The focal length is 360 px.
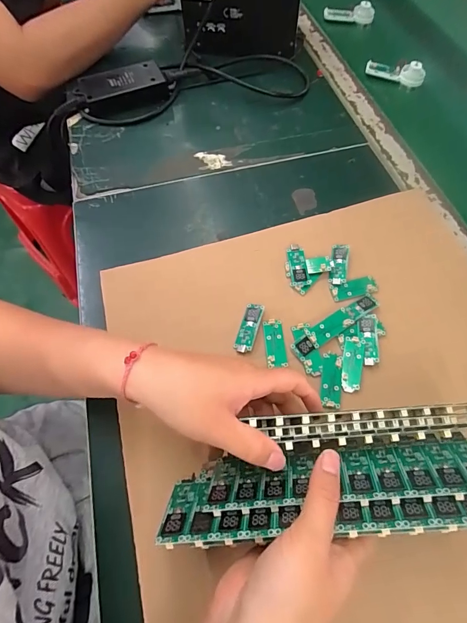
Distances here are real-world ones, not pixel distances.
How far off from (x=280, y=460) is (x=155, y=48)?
26.40 inches

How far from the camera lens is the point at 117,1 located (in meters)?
0.50

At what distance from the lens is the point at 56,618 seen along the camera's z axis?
0.915ft

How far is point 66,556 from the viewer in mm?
293

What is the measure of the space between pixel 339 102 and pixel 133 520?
568mm

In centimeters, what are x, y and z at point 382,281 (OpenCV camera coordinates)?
(16.3, -3.6, 37.9)

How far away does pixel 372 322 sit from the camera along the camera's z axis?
1.157ft

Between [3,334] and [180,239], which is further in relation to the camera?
[180,239]

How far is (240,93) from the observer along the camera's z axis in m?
0.52

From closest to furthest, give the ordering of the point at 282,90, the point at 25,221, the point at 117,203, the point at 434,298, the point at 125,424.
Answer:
1. the point at 125,424
2. the point at 434,298
3. the point at 117,203
4. the point at 282,90
5. the point at 25,221

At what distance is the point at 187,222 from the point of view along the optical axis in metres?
0.42

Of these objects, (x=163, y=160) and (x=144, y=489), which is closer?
(x=144, y=489)

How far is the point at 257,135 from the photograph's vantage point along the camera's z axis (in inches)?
18.98

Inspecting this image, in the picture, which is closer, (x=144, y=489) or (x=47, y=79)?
(x=144, y=489)

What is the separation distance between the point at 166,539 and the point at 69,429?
0.743 ft

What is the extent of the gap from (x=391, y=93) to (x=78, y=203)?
0.52m

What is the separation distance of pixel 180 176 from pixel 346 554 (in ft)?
1.35

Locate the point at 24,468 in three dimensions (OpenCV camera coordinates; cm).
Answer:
(-14.3, 10.5, 27.9)

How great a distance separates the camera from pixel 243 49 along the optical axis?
54.2 centimetres

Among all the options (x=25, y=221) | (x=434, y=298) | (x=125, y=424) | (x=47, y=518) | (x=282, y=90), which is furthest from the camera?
(x=25, y=221)

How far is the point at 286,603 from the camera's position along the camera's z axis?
0.20 m

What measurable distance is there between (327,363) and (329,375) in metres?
0.01

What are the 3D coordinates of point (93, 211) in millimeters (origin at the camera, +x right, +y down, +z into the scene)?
(-165, -125, 436)
